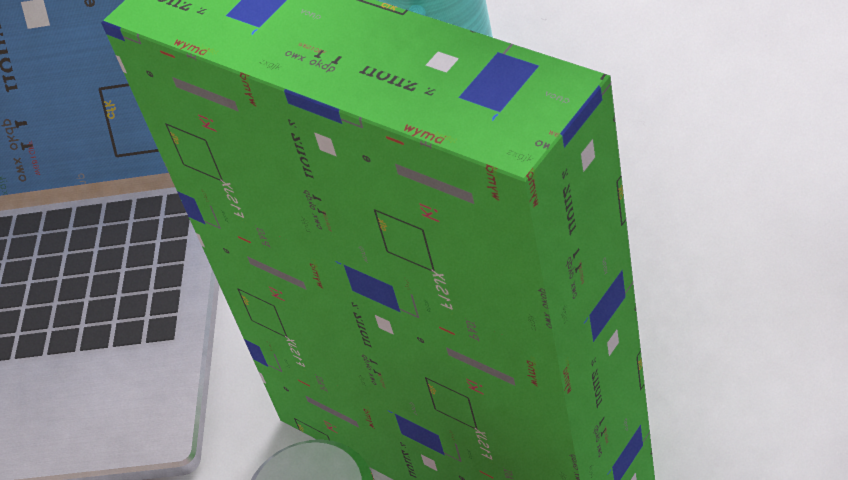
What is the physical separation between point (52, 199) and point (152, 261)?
3.63 inches

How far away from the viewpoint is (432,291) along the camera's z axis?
549 mm

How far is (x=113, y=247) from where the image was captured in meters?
0.84

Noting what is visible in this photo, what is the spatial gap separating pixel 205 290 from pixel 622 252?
331 millimetres

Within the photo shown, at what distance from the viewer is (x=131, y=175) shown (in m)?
0.87

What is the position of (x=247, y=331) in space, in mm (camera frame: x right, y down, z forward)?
(-85, 44, 692)

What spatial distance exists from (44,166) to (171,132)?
31.2 centimetres

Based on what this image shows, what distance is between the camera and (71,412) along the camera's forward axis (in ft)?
2.52

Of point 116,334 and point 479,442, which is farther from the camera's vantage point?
point 116,334

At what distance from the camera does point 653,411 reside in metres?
0.72

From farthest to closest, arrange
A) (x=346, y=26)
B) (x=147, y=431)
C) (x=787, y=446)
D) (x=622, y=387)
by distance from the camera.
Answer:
(x=147, y=431)
(x=787, y=446)
(x=622, y=387)
(x=346, y=26)

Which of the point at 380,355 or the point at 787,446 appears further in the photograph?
the point at 787,446

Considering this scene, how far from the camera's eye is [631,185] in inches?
32.29

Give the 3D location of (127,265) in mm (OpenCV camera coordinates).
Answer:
(-171, 15, 832)

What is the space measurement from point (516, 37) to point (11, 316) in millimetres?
356

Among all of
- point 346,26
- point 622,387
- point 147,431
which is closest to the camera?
point 346,26

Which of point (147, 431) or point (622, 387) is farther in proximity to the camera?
point (147, 431)

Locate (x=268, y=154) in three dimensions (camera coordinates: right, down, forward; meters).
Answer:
(-0.059, -0.033, 0.548)

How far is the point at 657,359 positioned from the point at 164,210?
309 mm

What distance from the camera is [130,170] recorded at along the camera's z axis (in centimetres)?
86.7

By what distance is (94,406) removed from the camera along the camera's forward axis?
769 mm

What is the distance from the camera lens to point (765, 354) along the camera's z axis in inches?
28.70

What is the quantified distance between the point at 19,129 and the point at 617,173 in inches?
18.44
